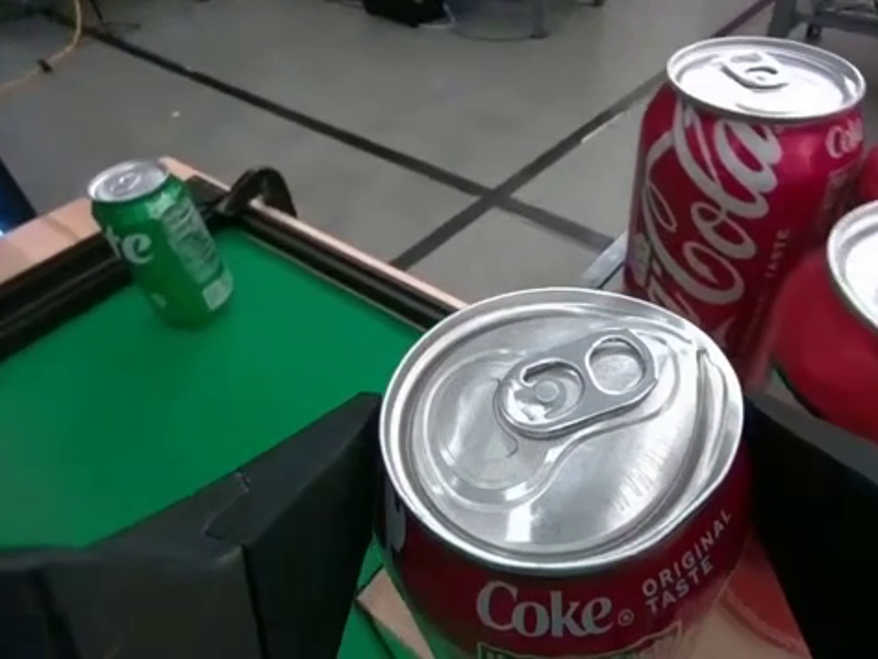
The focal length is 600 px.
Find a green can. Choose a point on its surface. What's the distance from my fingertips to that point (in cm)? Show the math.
Where the fingertips would meet: pixel (573, 422), depth: about 10.9 cm
Green can: pixel (162, 241), depth: about 43.3 cm
Ahead = object depth - fingertip depth = 43.3 - 10.9 = 32.4 cm
Right of the fingertips: about -26.6 cm
Down from the fingertips: about -7.5 cm
Straight-line distance = sqrt(ahead^2 + right^2 + down^2) = sqrt(32.4^2 + (-26.6)^2 + (-7.5)^2) = 42.6 cm
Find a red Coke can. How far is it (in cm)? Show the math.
Position in the image: (562, 484)
Edge pixels: (382, 472), (747, 472)
Size in the image = 747 - 382 = 365 px
Real size: about 5.4 cm
Depth = focal length * real size / size in the image = 600 * 5.4 / 365 = 8.9 cm
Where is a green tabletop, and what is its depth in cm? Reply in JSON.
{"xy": [93, 428], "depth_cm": 42.5}
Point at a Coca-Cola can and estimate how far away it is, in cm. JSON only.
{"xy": [738, 169], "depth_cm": 16.3}
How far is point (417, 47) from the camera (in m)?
2.958
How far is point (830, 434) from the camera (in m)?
0.087
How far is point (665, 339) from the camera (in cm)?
10.1
